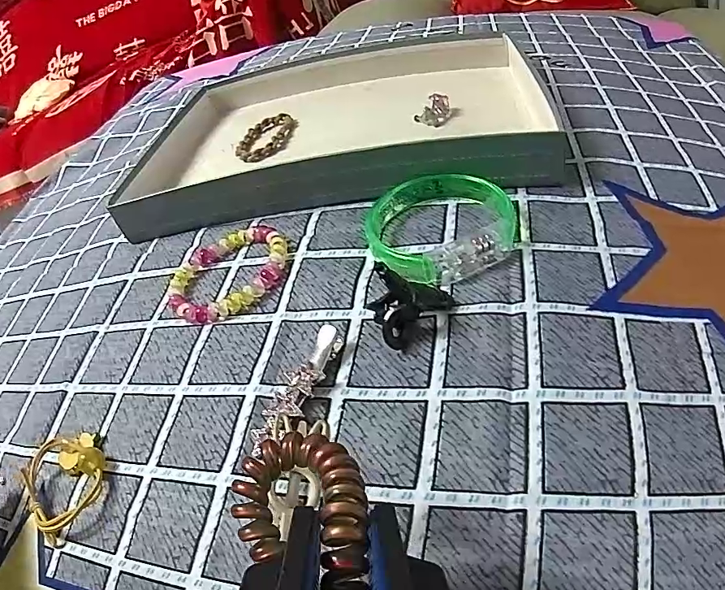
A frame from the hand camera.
Tell me the distance from the camera to pixel (385, 547). -> 8.6 centimeters
What's the distance to pixel (107, 135) from the camera position? -> 54.1 centimeters
What is the distance between pixel (392, 563) and pixel (108, 155), measured point to point? -> 53.8 centimeters
